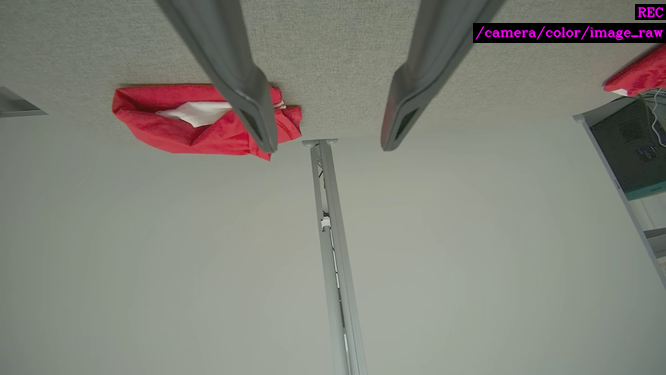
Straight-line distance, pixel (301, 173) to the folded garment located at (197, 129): 460 mm.
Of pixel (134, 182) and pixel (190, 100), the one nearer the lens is pixel (190, 100).
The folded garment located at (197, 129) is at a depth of 319 mm.
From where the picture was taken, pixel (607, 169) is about 866 mm away.
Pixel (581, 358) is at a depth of 662 mm.
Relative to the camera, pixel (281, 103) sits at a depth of 336 mm.
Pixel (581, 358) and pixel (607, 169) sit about 636 mm from each other.
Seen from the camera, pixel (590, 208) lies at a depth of 812 mm.
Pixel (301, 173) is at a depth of 773 mm.
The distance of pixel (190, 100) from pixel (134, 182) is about 546 mm.
